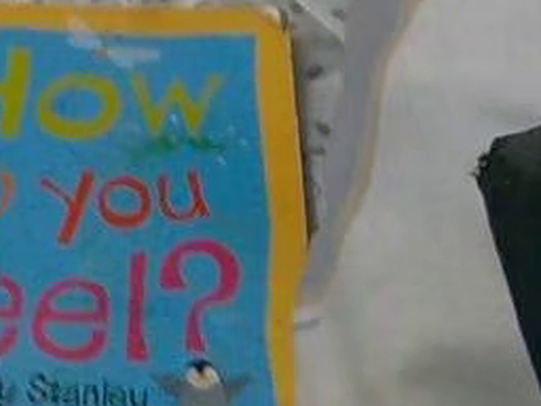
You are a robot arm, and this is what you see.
In this image, the depth of the surface at (465, 7) is roughly 21.0 cm.
The depth gap between the surface at (377, 227) and the farther surface at (151, 354) is 4.4 cm.
From the lens, the surface at (406, 144) is about 20.8 cm away.
